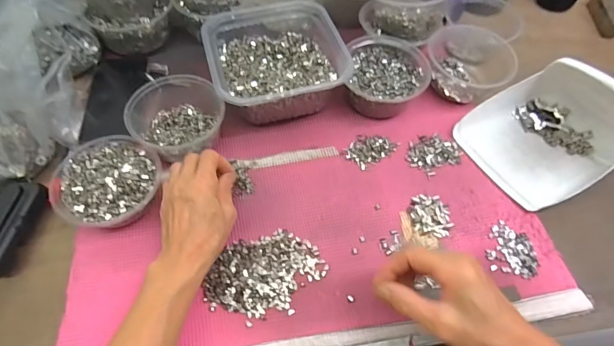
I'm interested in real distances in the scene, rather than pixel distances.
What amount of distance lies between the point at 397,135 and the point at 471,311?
0.884ft

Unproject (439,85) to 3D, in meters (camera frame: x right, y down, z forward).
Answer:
(0.183, -0.121, 0.519)

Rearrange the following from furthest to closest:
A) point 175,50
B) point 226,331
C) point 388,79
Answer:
point 175,50 → point 388,79 → point 226,331

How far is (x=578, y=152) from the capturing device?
0.489 metres

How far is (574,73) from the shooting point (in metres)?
0.470

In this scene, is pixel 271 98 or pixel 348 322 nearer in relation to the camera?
pixel 348 322

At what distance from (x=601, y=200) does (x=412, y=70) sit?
0.279 metres

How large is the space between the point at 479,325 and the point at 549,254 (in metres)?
0.196

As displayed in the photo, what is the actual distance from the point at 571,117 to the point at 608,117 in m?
0.056

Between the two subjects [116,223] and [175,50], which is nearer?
[116,223]

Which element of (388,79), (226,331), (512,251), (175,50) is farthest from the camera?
(175,50)

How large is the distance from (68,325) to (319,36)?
0.459 meters

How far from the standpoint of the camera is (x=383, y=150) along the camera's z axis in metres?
0.477

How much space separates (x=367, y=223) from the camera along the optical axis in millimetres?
424

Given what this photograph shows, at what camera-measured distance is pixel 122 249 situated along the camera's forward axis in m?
0.393

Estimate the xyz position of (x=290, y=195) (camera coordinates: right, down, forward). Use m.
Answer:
(-0.020, 0.027, 0.443)

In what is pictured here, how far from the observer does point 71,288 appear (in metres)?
0.372

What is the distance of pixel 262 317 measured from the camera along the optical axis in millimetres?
361

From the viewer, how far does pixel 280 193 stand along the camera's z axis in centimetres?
44.4

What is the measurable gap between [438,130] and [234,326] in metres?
0.353

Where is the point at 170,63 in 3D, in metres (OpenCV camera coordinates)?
(-0.210, -0.168, 0.562)

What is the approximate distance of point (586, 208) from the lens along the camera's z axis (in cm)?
44.9

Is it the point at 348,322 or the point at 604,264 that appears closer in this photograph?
the point at 348,322
